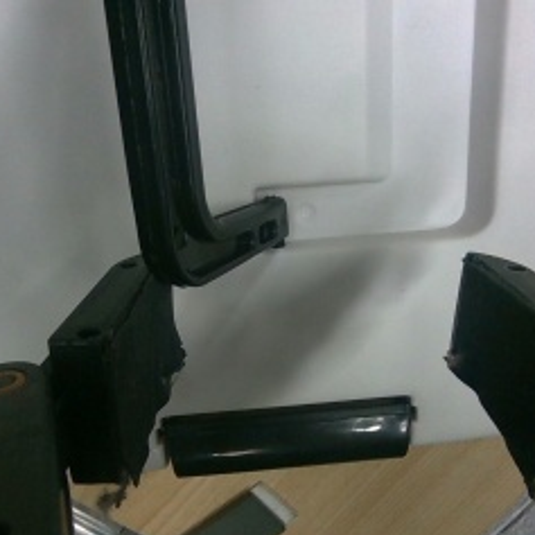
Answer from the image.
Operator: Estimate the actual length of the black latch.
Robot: 2.7 inches
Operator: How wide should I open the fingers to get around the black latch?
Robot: 0.7 inches
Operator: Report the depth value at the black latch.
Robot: 5.4 inches
